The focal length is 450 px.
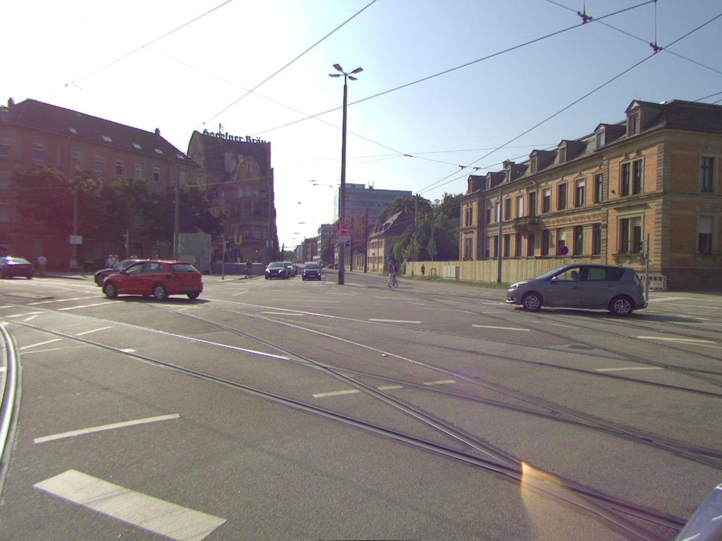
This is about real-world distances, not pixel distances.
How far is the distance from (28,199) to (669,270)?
55231 mm

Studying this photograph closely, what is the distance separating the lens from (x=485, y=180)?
61.7 m

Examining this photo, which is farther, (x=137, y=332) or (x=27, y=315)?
(x=27, y=315)

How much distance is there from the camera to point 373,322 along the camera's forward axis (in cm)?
1067

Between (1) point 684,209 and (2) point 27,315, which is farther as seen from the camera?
(1) point 684,209

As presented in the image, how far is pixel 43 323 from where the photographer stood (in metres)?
9.48

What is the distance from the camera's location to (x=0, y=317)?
10.4 m

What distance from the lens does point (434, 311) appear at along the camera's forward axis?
13430 mm

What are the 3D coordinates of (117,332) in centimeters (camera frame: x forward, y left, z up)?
(848, 455, -112)

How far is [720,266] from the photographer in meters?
30.9

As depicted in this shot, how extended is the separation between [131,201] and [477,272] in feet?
142

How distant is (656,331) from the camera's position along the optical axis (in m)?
10.1

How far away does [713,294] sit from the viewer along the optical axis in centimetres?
2532

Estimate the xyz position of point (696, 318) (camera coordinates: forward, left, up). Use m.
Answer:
(12.97, -9.87, -1.36)

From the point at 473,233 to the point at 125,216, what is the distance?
43413 mm

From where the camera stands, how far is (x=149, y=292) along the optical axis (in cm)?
1654

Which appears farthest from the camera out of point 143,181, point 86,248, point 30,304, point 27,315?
point 86,248

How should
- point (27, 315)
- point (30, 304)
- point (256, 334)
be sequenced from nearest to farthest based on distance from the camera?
point (256, 334)
point (27, 315)
point (30, 304)

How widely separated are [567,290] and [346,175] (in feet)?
62.2

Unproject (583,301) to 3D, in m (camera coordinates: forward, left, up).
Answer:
(14.35, -7.22, -0.96)

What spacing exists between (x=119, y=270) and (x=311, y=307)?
26.9 feet

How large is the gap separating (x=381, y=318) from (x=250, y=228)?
68895 mm

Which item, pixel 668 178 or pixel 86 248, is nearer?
pixel 668 178
